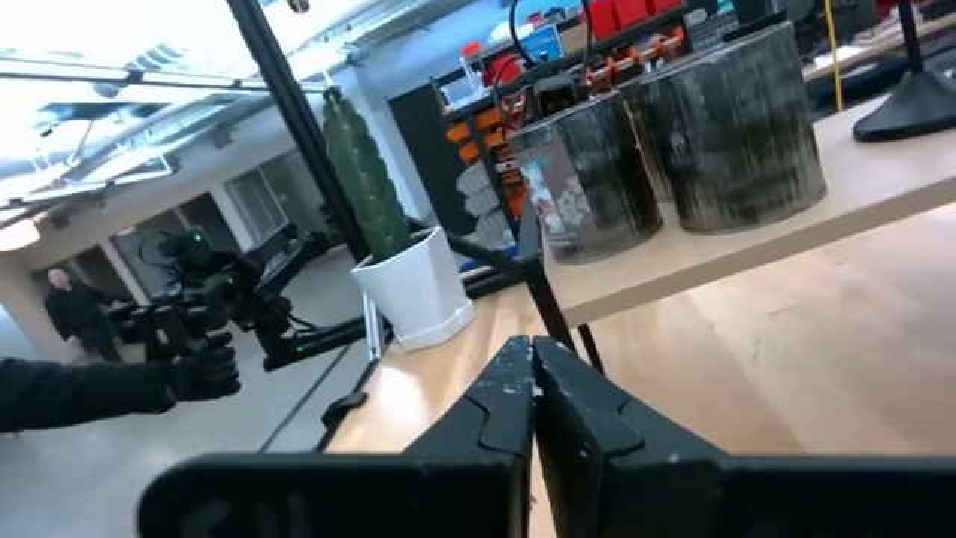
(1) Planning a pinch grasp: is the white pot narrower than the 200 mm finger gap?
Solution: yep
